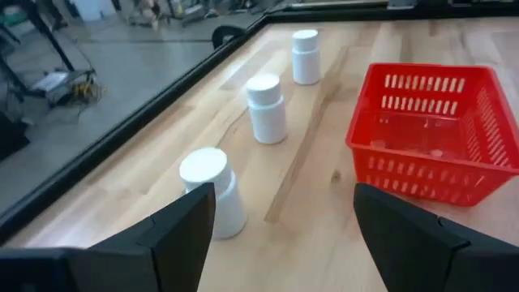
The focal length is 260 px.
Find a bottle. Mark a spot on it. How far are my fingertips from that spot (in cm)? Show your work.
Where the fingertips would meet: at (286, 194), depth ≈ 11.0 cm
Bottle: at (263, 88), depth ≈ 26.3 cm
Forward = object depth − fingertip depth = 26.3 − 11.0 = 15.3 cm
Right of the fingertips ≈ -0.8 cm
Down from the fingertips ≈ -8.0 cm
Total distance = √(forward² + right² + down²) = √(15.3² + (-0.8)² + (-8.0)²) = 17.3 cm
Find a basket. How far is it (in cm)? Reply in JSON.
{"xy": [431, 138], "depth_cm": 26.9}
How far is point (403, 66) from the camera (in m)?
0.284
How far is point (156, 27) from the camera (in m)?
4.062
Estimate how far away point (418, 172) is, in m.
0.194
